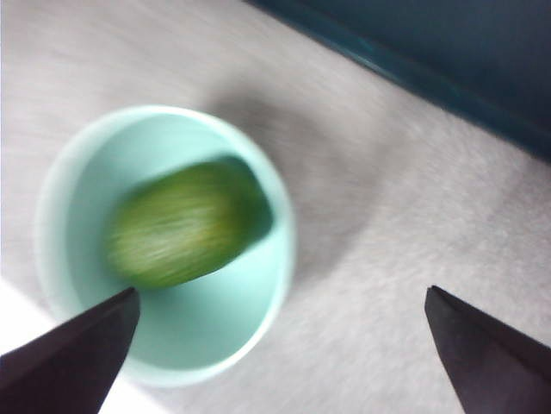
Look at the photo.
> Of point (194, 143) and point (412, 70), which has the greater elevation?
point (194, 143)
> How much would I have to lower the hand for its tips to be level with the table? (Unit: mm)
94 millimetres
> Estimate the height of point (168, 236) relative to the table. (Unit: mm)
56 millimetres
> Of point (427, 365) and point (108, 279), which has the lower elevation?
point (427, 365)
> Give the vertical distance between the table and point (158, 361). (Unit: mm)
54 millimetres
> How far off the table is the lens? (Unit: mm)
210 millimetres
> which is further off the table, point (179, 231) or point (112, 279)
point (179, 231)
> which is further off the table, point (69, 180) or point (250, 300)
point (69, 180)
